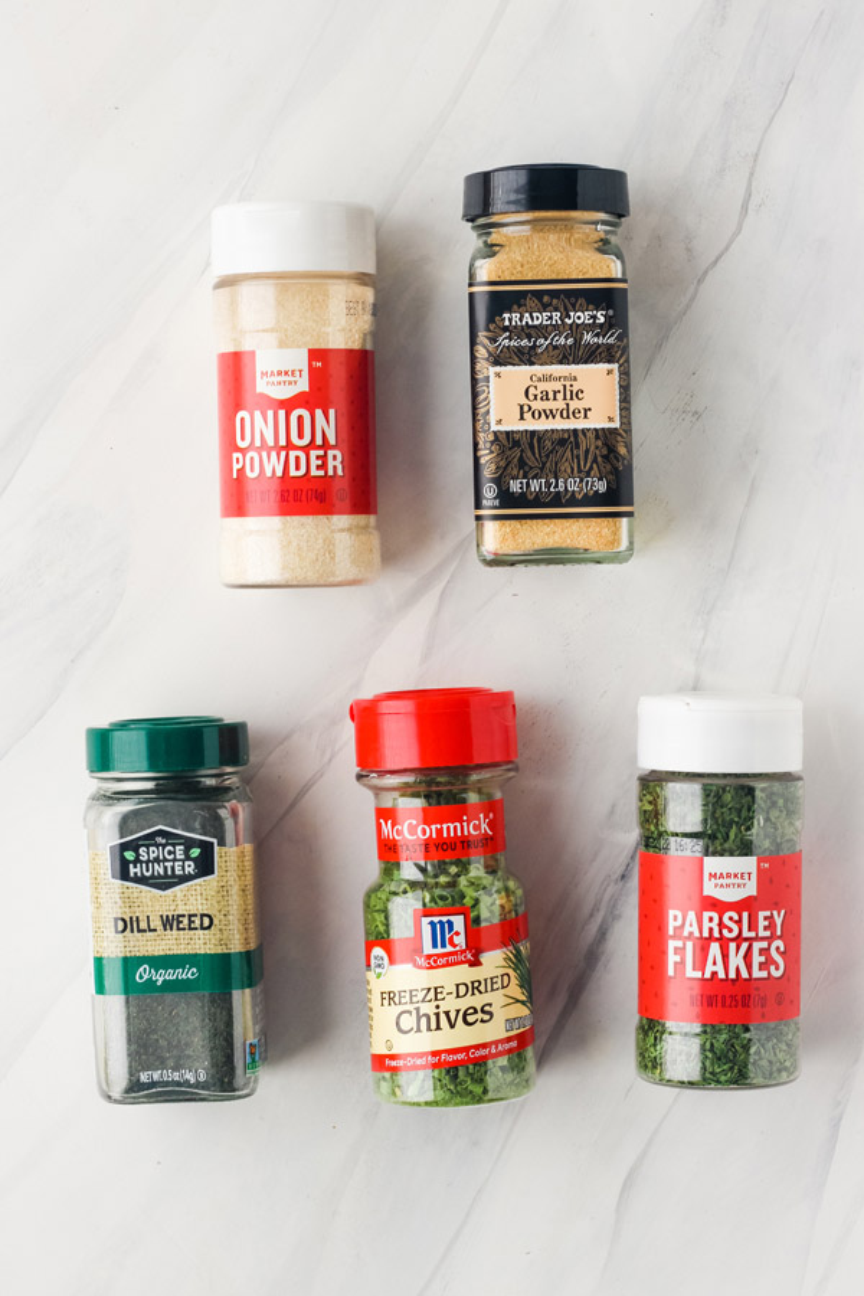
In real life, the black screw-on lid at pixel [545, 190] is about 4.4 cm long.
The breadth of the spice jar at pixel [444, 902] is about 4.3 cm.
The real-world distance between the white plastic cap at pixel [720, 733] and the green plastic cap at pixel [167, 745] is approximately 14.9 cm.
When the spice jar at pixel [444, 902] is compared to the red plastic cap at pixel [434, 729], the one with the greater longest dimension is the spice jar.
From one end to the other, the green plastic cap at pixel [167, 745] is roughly 4.4 cm.
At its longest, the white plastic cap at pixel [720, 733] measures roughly 4.4 cm.
